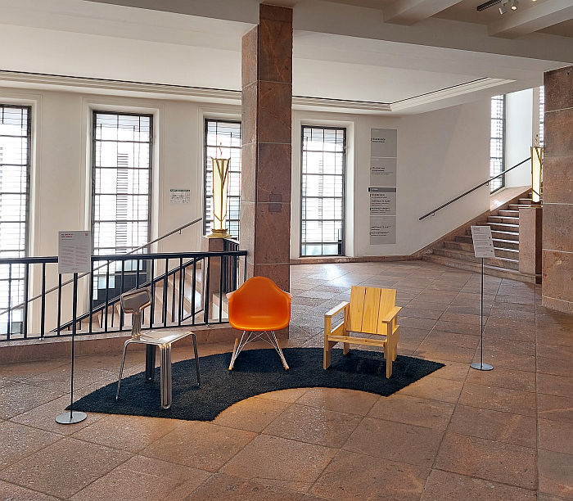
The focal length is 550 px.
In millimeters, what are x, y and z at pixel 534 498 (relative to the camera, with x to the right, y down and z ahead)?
(1087, 1087, 2393)

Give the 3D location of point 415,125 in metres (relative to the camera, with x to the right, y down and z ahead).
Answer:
(2.60, -2.52, 11.02)

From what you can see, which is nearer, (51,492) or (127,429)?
(51,492)

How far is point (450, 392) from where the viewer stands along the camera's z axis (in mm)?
3699

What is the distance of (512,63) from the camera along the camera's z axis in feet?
20.2

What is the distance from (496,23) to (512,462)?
459cm

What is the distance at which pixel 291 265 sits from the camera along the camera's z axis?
10.2 metres

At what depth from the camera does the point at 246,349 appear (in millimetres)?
4801

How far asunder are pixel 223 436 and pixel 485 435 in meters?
1.44

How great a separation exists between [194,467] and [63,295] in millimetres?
6983

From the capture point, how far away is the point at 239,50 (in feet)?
19.2

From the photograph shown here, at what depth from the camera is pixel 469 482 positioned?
252 centimetres

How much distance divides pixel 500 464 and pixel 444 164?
938 cm

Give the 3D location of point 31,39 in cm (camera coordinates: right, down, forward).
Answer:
(-288, -238, 618)

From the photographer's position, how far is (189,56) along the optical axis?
688cm

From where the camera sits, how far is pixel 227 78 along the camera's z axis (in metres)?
8.09

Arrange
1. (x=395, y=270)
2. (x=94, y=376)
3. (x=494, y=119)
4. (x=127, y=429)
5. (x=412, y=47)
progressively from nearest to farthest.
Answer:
(x=127, y=429), (x=94, y=376), (x=412, y=47), (x=395, y=270), (x=494, y=119)

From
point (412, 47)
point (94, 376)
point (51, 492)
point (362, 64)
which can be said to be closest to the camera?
point (51, 492)

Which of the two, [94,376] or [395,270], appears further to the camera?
[395,270]

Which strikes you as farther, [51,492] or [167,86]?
[167,86]

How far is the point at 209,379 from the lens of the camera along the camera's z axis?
3895 mm

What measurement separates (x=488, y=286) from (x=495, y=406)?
4.78 meters

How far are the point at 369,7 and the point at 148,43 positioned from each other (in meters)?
2.63
